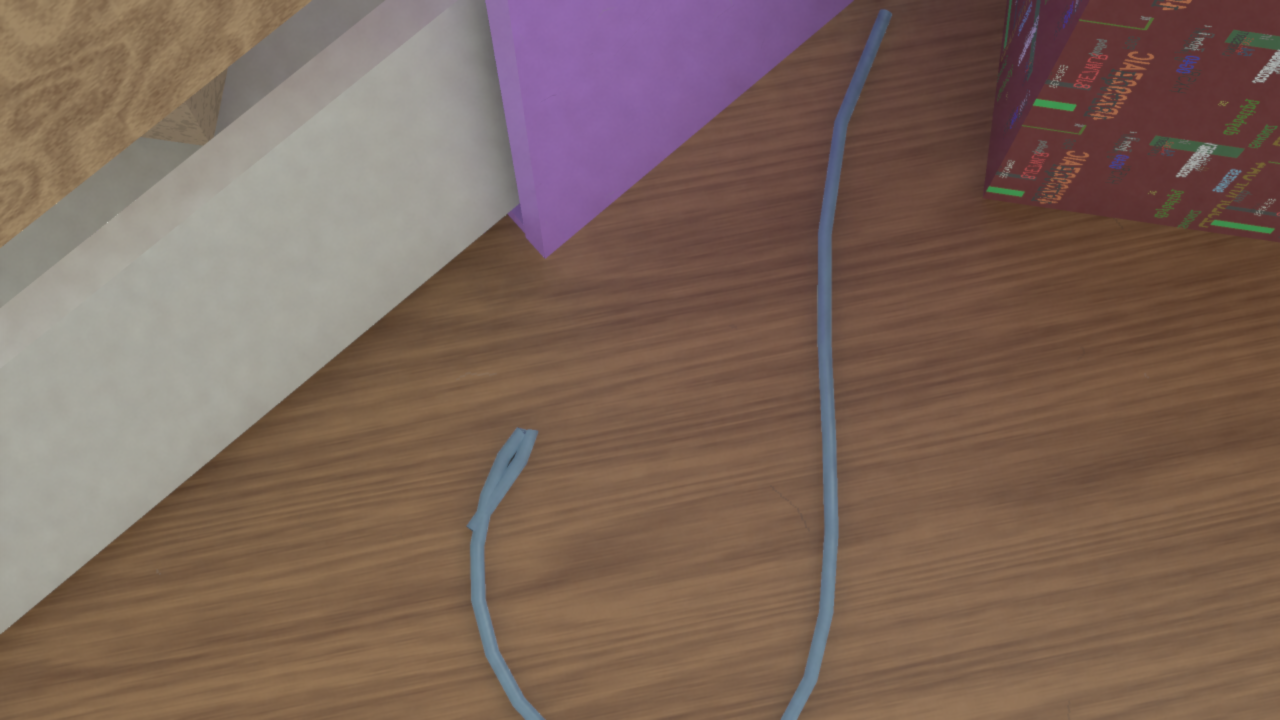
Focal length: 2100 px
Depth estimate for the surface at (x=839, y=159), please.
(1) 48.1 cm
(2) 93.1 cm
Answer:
(1) 48.1 cm
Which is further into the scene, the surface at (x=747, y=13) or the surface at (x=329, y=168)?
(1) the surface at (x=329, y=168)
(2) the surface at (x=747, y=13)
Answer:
(2) the surface at (x=747, y=13)
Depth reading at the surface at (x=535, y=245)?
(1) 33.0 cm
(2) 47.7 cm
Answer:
(2) 47.7 cm
